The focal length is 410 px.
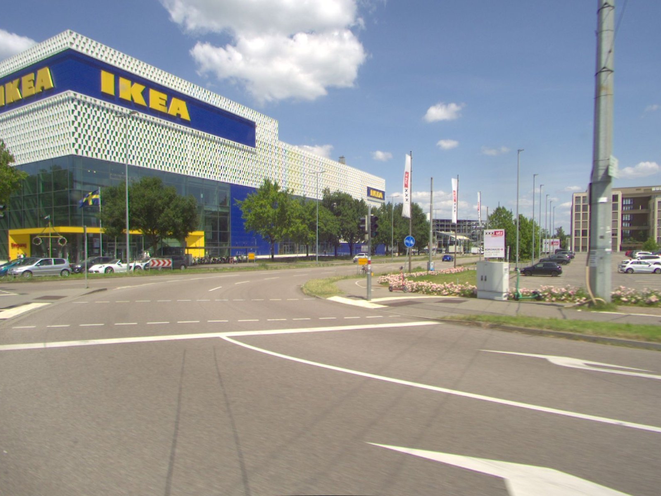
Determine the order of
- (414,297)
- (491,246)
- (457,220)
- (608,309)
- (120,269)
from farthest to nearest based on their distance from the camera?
1. (491,246)
2. (457,220)
3. (120,269)
4. (414,297)
5. (608,309)

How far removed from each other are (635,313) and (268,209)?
60558 mm

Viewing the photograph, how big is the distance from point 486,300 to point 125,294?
15.0m

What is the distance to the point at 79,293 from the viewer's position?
57.1 ft

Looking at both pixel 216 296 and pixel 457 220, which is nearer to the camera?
pixel 216 296

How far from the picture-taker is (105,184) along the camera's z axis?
160 ft

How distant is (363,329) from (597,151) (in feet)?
25.3

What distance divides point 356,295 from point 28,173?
160 ft

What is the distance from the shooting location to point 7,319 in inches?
400

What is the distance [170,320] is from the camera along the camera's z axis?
33.6ft

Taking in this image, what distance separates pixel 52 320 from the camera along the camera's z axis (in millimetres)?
10078

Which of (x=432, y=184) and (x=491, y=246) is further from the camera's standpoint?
(x=491, y=246)

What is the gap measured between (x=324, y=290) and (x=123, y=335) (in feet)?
38.8

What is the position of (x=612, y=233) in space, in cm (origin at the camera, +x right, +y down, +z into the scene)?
(735, -37, 1071)

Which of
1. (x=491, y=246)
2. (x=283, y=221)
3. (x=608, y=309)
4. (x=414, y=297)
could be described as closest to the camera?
(x=608, y=309)

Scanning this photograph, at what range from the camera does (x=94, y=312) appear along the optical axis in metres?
11.7

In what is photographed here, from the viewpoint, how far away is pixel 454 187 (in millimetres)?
48785

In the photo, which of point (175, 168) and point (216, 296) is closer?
point (216, 296)

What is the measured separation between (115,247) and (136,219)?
22.3 metres

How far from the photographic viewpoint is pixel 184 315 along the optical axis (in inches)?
444

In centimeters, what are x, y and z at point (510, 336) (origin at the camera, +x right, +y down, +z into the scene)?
(368, 175, 833)

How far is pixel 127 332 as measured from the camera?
8.44 metres

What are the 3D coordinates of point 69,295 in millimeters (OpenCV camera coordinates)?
(-10996, 1922, 16904)
